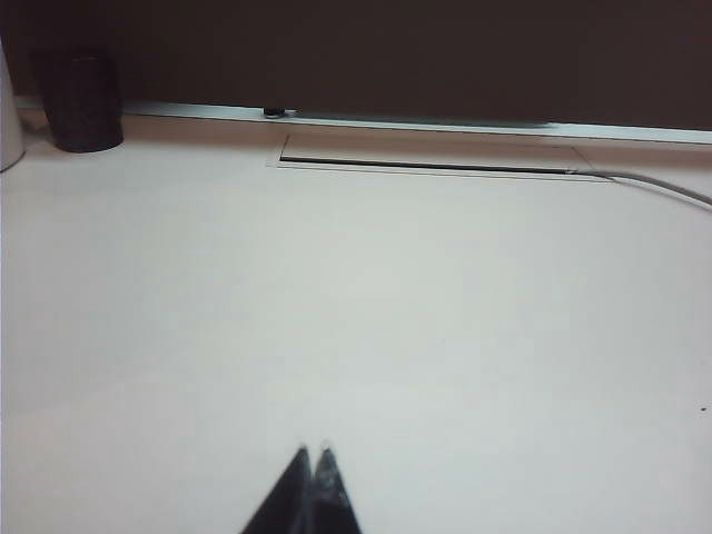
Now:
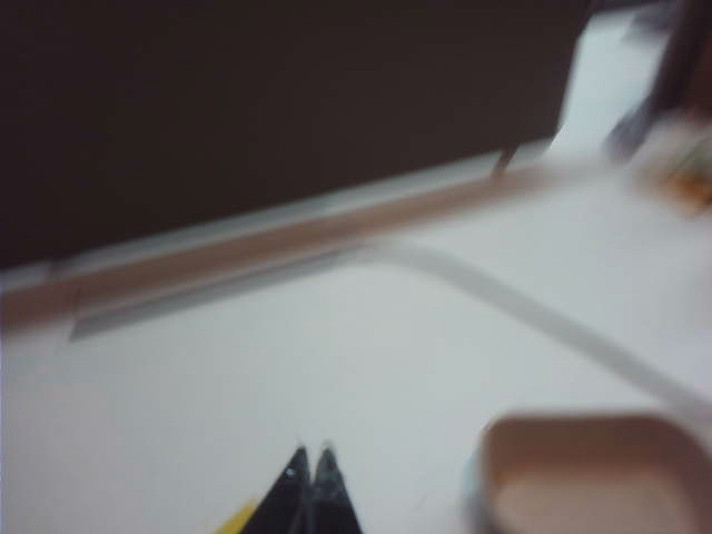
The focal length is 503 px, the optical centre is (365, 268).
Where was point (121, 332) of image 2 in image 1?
[323, 172]
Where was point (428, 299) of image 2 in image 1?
[682, 233]
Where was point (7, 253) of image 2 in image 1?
[235, 80]
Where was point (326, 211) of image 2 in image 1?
[552, 134]
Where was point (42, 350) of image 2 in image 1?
[246, 166]
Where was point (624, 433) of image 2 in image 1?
out of view
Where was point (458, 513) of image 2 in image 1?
out of view
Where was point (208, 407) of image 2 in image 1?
[404, 251]
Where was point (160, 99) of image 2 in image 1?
out of view
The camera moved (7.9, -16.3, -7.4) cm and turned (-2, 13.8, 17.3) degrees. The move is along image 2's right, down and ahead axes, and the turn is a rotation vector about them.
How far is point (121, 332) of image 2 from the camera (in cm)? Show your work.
Match in image 1: (323, 172)
Lens distortion: small
Corrected for the turn = (323, 172) rotated by (2, -13.8, -17.3) degrees = (165, 185)
Shift in y = 185 - 332 = -147 px
Pixels from centre = 185 - 268 = -83 px
Depth = (focal length * move down - pixels from centre * move ahead) / shift = (503 * (-16.3) - (-83) * (-7.4)) / (-147) = (-8198.9 - 614.2) / (-147) = -8813.1 / (-147) = 60.0 cm
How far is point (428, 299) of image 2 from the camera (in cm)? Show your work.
Match in image 1: (682, 233)
Lens distortion: small
Corrected for the turn = (682, 233) rotated by (2, -13.8, -17.3) degrees = (512, 154)
Shift in y = 154 - 299 = -145 px
Pixels from centre = 154 - 268 = -114 px
Depth = (focal length * move down - pixels from centre * move ahead) / shift = (503 * (-16.3) - (-114) * (-7.4)) / (-145) = (-8198.9 - 843.6) / (-145) = -9042.5 / (-145) = 62.4 cm
